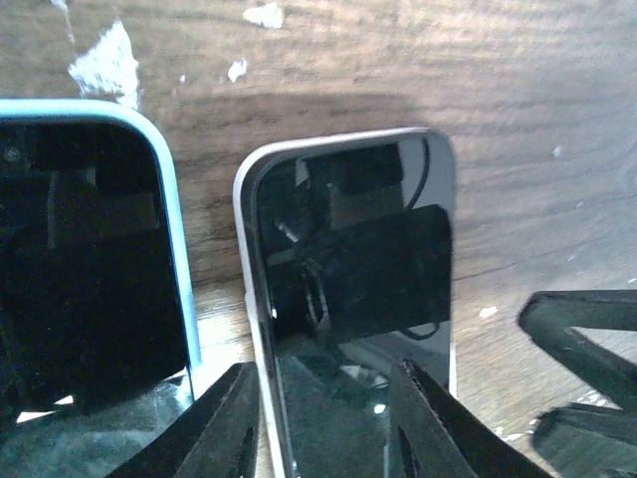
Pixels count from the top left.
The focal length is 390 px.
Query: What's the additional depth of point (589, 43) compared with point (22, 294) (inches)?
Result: 3.4
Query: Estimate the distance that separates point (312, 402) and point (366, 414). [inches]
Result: 1.0
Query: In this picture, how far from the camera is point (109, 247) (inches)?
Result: 3.5
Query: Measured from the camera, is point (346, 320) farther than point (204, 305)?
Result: yes
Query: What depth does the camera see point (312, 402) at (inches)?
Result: 5.4
